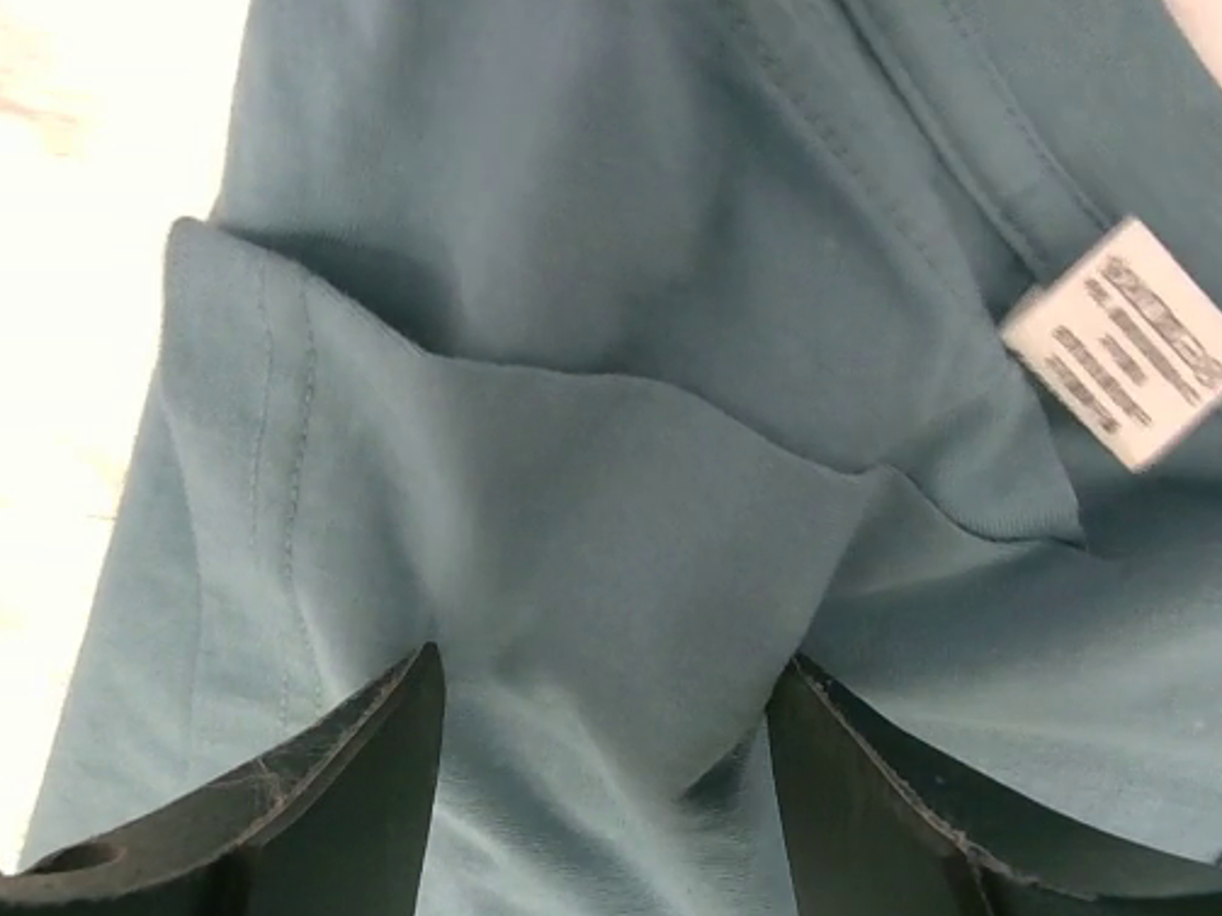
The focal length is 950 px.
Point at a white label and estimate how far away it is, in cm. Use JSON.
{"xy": [1128, 341], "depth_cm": 12.2}
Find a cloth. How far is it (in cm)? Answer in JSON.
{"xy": [586, 365], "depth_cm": 13.8}
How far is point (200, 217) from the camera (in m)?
0.15
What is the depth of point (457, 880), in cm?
16.5
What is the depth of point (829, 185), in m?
0.13
